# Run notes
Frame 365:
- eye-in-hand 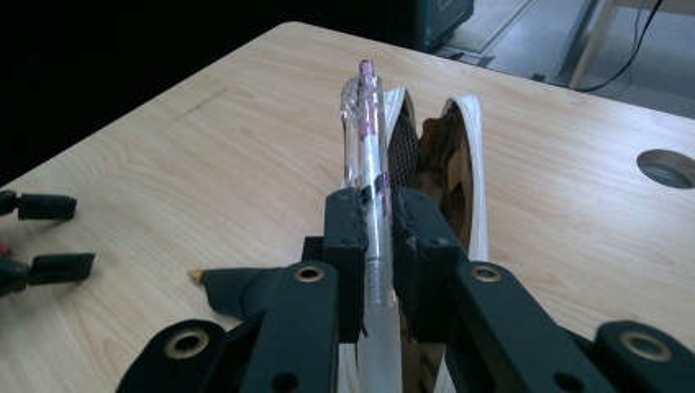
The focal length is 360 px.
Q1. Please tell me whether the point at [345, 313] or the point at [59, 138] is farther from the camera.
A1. I'd go with the point at [59, 138].

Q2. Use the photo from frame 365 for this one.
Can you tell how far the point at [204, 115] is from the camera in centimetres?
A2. Close to 43.9 centimeters.

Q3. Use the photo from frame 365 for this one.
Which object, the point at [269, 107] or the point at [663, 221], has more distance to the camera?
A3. I think the point at [269, 107].

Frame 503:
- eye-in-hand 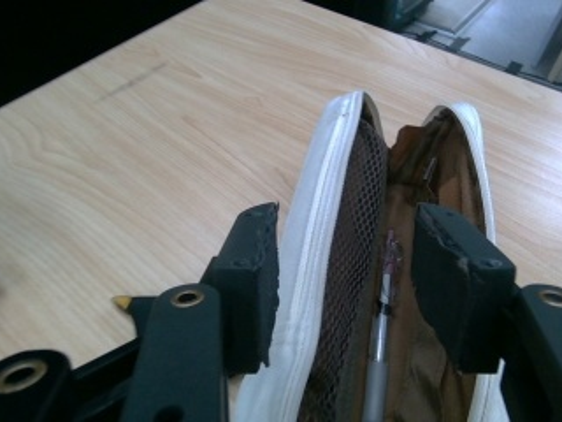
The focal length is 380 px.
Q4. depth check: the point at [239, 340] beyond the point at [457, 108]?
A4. No.

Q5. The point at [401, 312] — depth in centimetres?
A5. The point at [401, 312] sits about 23.2 centimeters away.

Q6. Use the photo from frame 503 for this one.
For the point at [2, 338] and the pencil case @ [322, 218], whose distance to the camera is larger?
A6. The point at [2, 338], I'd say.

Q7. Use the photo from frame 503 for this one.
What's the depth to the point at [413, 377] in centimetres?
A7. 21.1 centimeters, roughly.

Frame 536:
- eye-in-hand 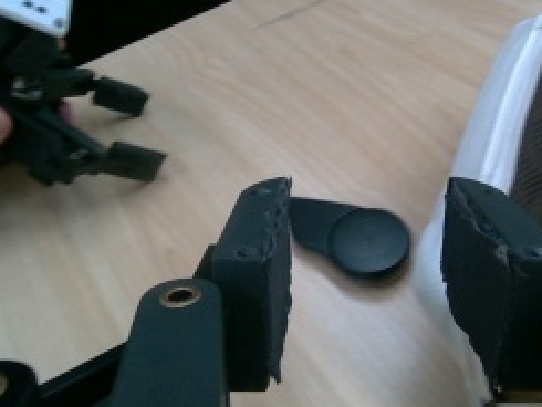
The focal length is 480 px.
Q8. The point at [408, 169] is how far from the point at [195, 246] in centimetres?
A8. Looks like 15.2 centimeters.

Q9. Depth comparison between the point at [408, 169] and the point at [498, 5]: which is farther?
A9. the point at [498, 5]

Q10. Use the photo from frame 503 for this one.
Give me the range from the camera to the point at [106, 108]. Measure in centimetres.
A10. The depth is 39.6 centimeters.

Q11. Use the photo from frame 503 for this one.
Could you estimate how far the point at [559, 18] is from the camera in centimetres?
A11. It's about 126.3 centimeters away.

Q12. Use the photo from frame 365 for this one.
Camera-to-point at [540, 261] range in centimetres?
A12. About 26.6 centimeters from the camera.

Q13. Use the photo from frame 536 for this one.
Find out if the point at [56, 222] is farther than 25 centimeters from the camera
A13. Yes.

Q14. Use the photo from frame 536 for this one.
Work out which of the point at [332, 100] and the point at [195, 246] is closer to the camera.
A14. The point at [195, 246], it seems.

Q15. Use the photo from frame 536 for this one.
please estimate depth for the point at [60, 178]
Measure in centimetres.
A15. 31.1 centimeters or so.

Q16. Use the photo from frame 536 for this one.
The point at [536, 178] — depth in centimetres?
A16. The camera is 22.2 centimeters from the point at [536, 178].

